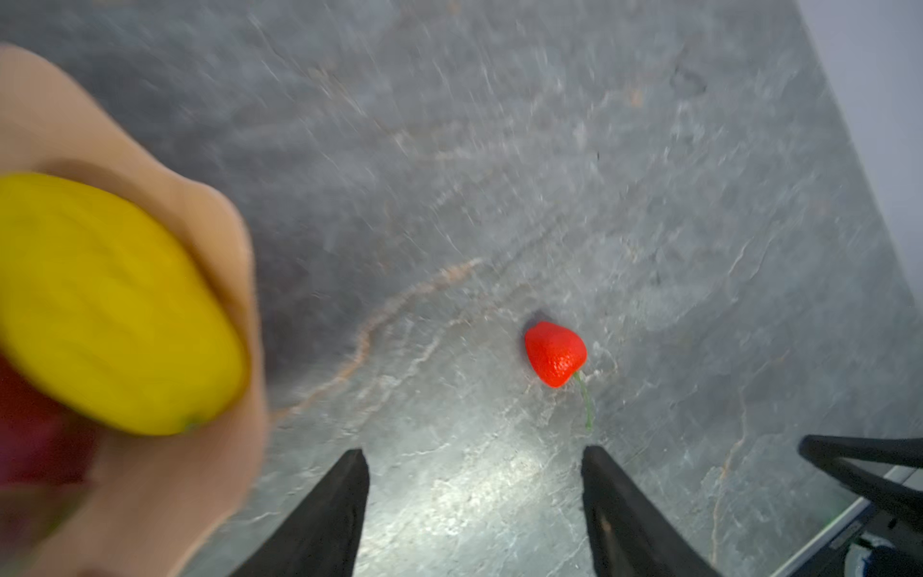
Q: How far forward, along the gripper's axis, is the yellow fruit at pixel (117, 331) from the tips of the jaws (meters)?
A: 0.039 m
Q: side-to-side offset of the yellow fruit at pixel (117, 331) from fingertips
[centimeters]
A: 12.6 cm left
